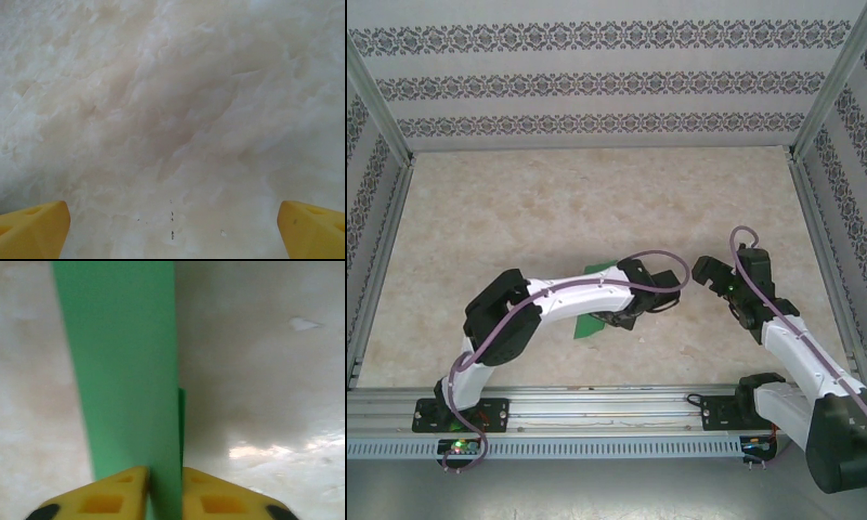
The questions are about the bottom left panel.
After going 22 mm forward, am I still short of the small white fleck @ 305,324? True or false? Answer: True
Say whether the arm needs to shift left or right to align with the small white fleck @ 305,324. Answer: Right
